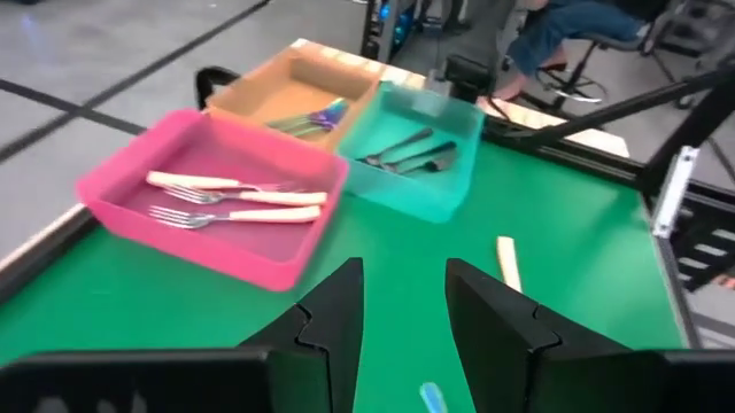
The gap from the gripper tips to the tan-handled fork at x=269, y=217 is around 15.2 inches.
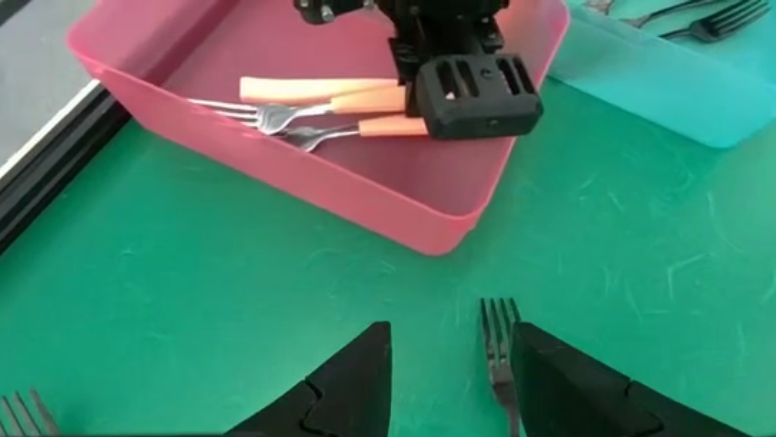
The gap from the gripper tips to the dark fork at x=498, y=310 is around 7.1 inches.
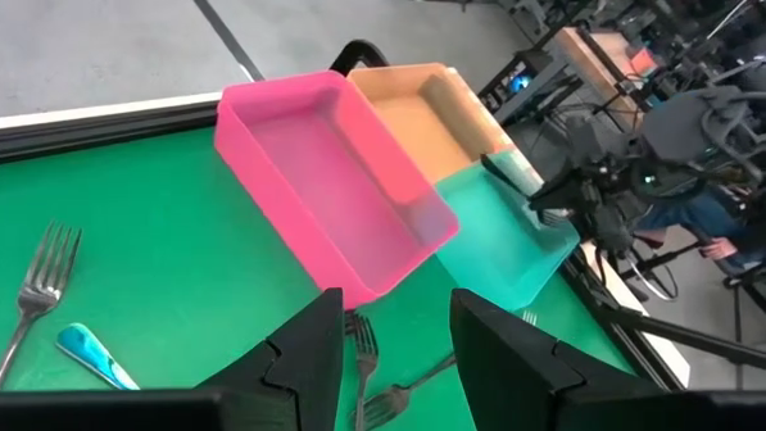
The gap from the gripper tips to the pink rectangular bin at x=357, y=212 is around 16.0 inches.
